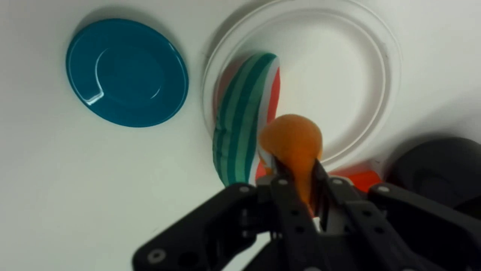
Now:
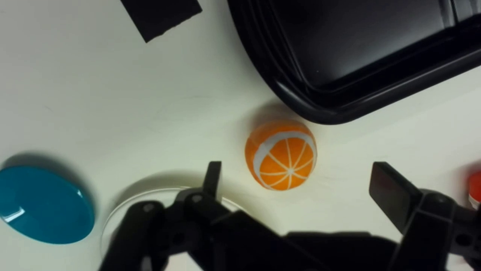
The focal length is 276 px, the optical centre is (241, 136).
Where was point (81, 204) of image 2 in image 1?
[174, 61]
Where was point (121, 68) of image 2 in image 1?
out of view
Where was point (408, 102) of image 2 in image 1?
out of view
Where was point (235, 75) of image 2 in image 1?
out of view
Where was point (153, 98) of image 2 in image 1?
out of view
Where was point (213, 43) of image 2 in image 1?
out of view
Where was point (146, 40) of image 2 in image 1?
out of view
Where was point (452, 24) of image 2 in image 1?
out of view
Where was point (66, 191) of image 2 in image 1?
[151, 51]
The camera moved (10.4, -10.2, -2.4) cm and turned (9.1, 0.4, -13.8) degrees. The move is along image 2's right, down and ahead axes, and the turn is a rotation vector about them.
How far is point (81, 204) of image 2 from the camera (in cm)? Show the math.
In image 1: (174, 61)
Lens distortion: small
Without the rotation = (174, 61) rotated by (-9.1, -0.4, 13.8) degrees = (188, 93)
Parallax in y = 93 − 204 = -111 px
Pixels from centre = 93 − 136 = -43 px
Depth = (focal length × move down − pixels from centre × move ahead) / parallax = (276 × (-10.2) − (-43) × (-2.4)) / (-111) = (-2815.2 − 103.2) / (-111) = -2918.4 / (-111) = 26.3 cm
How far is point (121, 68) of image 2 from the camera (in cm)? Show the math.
In image 1: out of view, so can't triangulate
Depth ≈ 22.0 cm
